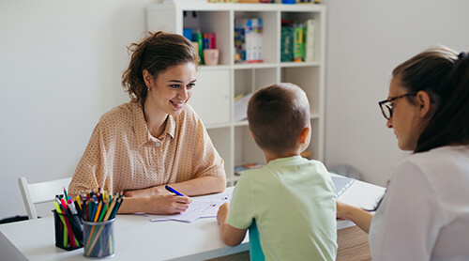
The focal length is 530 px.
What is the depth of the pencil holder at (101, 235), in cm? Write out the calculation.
Opposite edges: (99, 222), (99, 258)
Actual size ≈ 9.3 cm
Apparent size = 258 − 222 = 36 px
Depth = focal length × actual size ÷ apparent size = 530 × 9.3 ÷ 36 = 136.9 cm
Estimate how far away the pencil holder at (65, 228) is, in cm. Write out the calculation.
Opposite edges: (67, 215), (67, 250)
Actual size ≈ 9.5 cm
Apparent size = 250 − 215 = 35 px
Depth = focal length × actual size ÷ apparent size = 530 × 9.5 ÷ 35 = 143.9 cm
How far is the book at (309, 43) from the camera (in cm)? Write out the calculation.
Opposite edges: (311, 19), (309, 62)
Actual size ≈ 30.6 cm
Apparent size = √((311 − 309)² + (62 − 19)²) = 43 px
Depth = focal length × actual size ÷ apparent size = 530 × 30.6 ÷ 43 = 377.2 cm
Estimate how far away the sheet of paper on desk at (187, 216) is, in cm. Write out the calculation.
Opposite edges: (148, 218), (228, 201)
Actual size ≈ 26.5 cm
Apparent size = √((228 − 148)² + (218 − 201)²) = 82 px
Depth = focal length × actual size ÷ apparent size = 530 × 26.5 ÷ 82 = 171.3 cm
